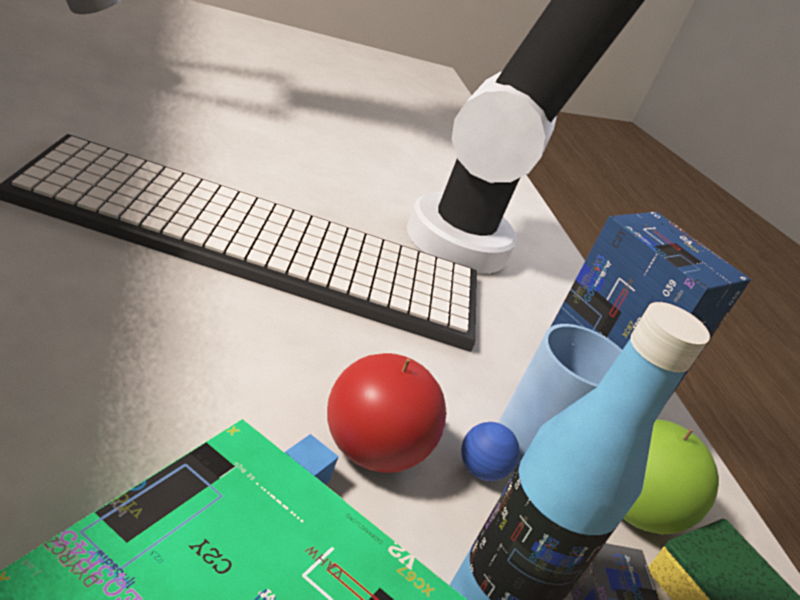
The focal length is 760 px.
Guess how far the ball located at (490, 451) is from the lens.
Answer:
53.6cm
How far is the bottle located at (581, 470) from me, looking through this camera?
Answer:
37.1cm
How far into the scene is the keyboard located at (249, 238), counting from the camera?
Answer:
69.5cm
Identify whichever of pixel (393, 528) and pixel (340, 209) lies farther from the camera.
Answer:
Pixel (340, 209)
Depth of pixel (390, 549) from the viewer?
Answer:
40.4cm
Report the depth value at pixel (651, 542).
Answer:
56.4cm
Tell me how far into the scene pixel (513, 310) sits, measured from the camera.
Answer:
77.2cm
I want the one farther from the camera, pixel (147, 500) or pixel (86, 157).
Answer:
Pixel (86, 157)
